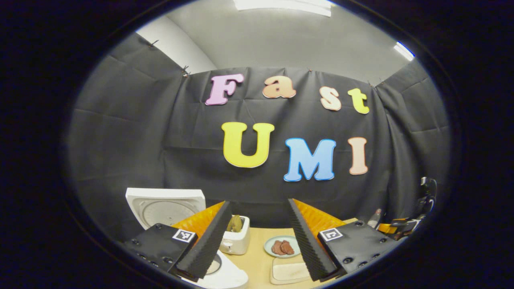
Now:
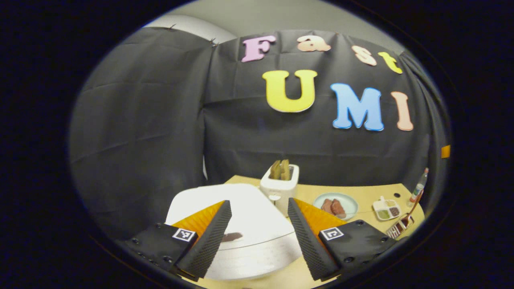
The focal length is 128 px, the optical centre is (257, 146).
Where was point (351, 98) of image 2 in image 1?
[304, 153]
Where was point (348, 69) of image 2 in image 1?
[308, 119]
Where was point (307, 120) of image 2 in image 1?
[260, 174]
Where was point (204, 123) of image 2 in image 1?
[164, 165]
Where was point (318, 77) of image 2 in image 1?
[275, 131]
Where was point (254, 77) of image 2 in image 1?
[214, 126]
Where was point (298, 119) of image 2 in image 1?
[252, 172]
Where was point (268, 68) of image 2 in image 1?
[229, 117]
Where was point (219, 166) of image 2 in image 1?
hidden
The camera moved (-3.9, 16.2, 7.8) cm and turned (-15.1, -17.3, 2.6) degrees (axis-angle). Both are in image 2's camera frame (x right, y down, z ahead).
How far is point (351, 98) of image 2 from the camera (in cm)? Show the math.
In image 1: (304, 153)
Lens distortion: too large to triangulate
Depth by eye ≈ 58.5 cm
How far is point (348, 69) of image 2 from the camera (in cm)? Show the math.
In image 1: (308, 119)
Lens distortion: too large to triangulate
Depth by eye ≈ 53.6 cm
